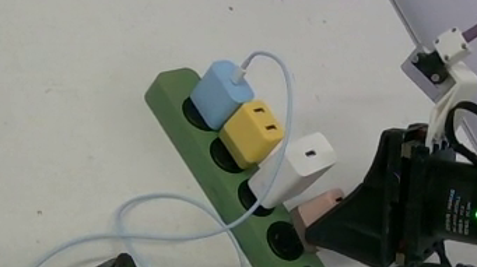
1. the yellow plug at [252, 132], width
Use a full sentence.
The span of the yellow plug at [252, 132] from edge to edge is 49 millimetres.
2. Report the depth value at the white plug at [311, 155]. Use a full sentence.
The depth of the white plug at [311, 155] is 447 millimetres.
